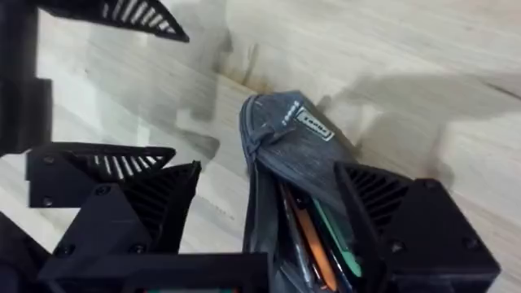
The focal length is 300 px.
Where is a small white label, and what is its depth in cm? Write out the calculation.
Location: (304, 117)
Edge pixels: (298, 111), (330, 139)
Apparent size = √((330 − 298)² + (139 − 111)²) = 43 px
Actual size ≈ 3.7 cm
Distance = focal length × actual size ÷ apparent size = 300 × 3.7 ÷ 43 = 25.8 cm
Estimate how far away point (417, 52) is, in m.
0.256
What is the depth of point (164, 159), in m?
0.257
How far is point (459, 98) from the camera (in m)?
0.248
